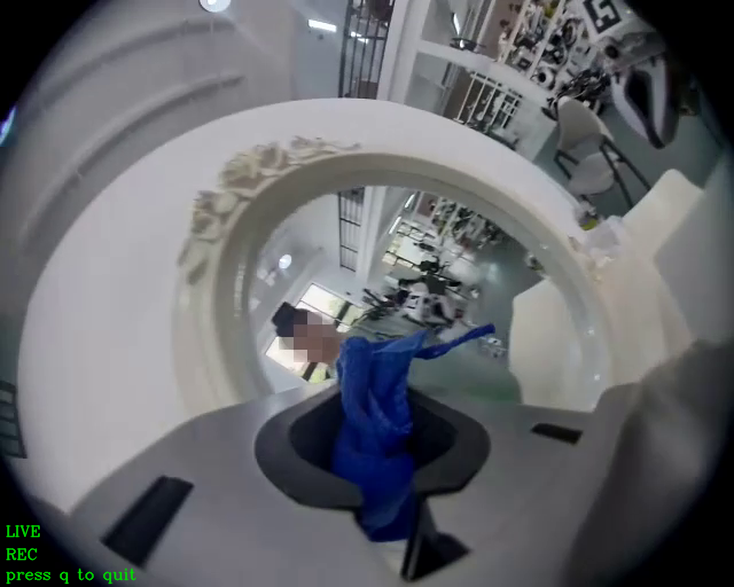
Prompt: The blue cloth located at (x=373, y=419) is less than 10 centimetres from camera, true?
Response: yes

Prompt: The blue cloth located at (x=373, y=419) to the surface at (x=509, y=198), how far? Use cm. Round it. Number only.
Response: 38

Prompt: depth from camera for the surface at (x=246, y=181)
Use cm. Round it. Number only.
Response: 15

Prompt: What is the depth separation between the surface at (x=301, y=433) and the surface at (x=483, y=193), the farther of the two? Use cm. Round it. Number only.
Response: 20

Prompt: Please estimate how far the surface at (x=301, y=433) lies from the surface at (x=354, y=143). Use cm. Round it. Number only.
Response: 34

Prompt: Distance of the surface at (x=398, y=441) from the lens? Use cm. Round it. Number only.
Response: 7

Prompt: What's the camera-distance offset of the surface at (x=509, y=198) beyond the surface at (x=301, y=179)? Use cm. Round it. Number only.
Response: 4

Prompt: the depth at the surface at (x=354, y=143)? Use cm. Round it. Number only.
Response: 22

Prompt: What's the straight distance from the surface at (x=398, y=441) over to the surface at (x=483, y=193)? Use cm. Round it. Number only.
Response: 38

